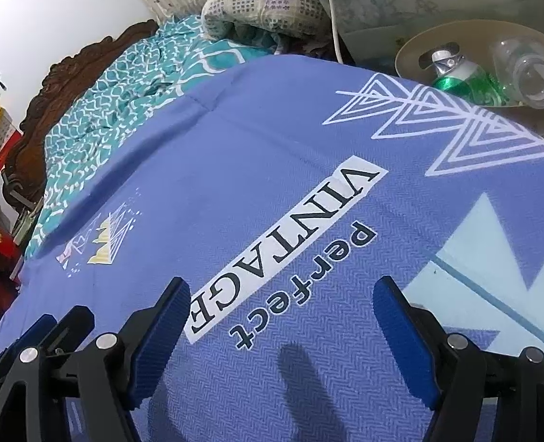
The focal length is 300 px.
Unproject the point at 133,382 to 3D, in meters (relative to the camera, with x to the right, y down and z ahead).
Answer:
(-0.037, 0.043, 0.064)

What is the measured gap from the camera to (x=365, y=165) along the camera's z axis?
19.7 cm

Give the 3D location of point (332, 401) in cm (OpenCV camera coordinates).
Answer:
(2.8, 8.4, 11.7)

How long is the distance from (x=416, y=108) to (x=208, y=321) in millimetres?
218

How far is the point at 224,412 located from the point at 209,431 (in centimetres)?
1.6

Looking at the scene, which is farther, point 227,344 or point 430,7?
point 430,7

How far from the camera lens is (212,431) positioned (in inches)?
5.23

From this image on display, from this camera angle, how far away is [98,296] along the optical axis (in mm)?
279

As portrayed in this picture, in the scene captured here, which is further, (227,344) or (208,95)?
(208,95)

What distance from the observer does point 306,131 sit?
0.859ft

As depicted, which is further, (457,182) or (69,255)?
(69,255)

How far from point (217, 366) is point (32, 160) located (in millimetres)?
2327

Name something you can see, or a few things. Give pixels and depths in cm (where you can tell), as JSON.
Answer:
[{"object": "clear plastic bottle", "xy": [530, 74]}, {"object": "bed", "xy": [129, 98]}, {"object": "green crushed bottle", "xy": [463, 81], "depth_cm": 21.8}]

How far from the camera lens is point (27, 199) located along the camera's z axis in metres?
1.648

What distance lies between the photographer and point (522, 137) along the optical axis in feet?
0.427

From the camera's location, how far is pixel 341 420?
0.109 metres

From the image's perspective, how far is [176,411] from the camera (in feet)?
0.494

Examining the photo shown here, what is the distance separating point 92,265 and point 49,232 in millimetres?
293
